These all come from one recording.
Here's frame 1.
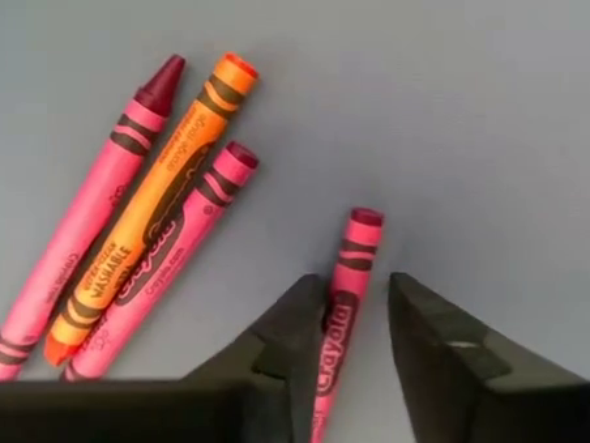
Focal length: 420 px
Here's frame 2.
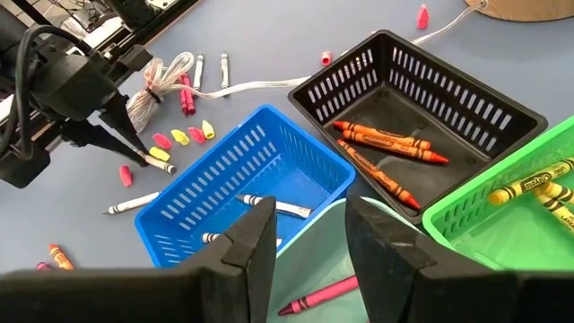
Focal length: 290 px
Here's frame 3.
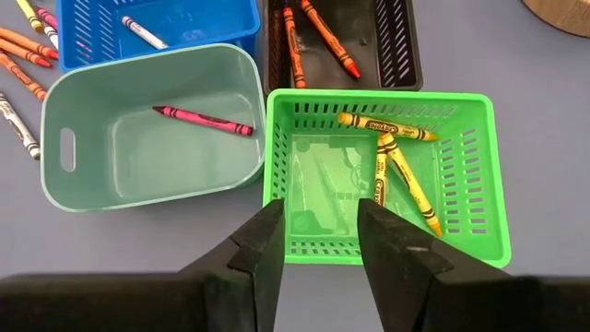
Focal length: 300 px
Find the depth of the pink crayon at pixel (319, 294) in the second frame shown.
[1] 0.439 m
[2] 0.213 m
[2] 0.213 m

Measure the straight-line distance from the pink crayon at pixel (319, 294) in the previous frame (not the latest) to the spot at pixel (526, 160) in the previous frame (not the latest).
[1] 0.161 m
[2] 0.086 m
[1] 0.161 m

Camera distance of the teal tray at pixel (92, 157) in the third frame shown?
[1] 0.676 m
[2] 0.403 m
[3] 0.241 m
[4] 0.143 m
[3] 0.241 m

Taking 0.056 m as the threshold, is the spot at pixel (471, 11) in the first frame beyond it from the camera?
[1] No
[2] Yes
[2] Yes

